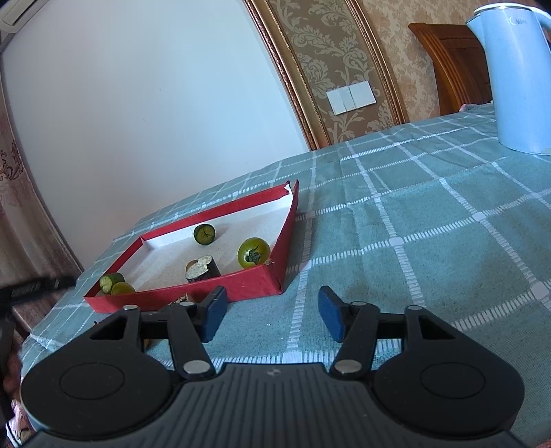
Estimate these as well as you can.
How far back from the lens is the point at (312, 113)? 791 millimeters.
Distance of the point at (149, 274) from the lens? 359 millimeters.
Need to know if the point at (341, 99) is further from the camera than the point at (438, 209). Yes.
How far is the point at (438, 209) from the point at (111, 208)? 1126 millimeters.
